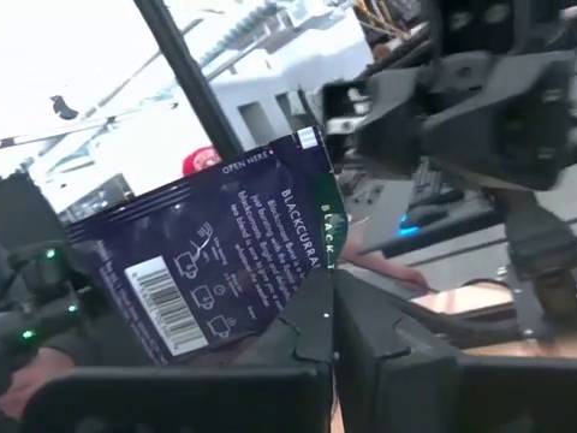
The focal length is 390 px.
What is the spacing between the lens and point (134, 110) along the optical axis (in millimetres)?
4455

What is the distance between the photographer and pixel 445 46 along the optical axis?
0.223m

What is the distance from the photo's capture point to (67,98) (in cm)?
402.4

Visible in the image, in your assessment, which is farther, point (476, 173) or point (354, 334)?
point (476, 173)

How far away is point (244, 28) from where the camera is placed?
4.994m

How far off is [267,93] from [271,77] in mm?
204

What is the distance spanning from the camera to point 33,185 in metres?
2.122

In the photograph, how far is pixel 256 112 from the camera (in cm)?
523.7

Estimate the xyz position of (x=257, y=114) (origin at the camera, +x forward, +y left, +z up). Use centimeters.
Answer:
(523.9, 40.9, 135.7)

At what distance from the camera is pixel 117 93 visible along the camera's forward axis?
4.300 meters

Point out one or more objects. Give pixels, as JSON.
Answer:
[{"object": "dark blue tea packet", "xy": [226, 250]}]

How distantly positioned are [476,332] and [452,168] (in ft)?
1.738

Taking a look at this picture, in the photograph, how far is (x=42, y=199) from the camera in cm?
212.7

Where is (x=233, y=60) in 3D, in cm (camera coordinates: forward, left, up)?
(512.0, 71.5, 203.6)

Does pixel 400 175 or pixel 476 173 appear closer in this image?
pixel 476 173

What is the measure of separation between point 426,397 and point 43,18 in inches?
177.21

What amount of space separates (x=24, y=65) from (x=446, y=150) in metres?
4.490

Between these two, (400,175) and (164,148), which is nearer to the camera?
(400,175)
